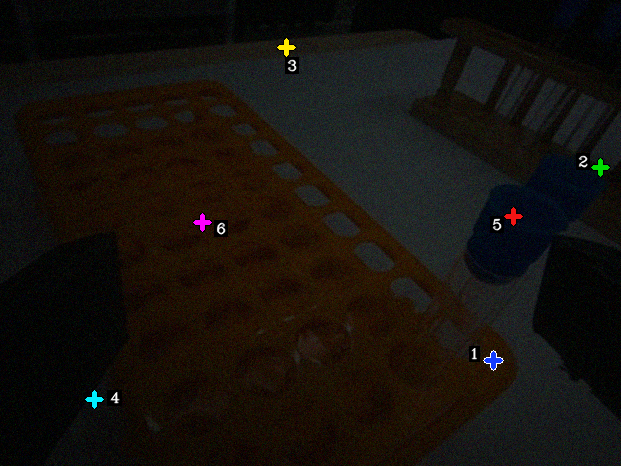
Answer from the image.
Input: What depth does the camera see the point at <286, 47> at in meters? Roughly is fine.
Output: roughly 0.54m
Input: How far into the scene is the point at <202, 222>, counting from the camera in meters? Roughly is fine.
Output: roughly 0.17m
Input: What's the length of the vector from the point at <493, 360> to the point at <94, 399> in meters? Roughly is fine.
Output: roughly 0.15m
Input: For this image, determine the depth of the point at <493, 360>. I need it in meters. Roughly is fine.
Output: roughly 0.15m
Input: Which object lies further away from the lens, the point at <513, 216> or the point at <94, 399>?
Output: the point at <94, 399>
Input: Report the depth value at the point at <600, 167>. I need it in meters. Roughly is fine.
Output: roughly 0.36m
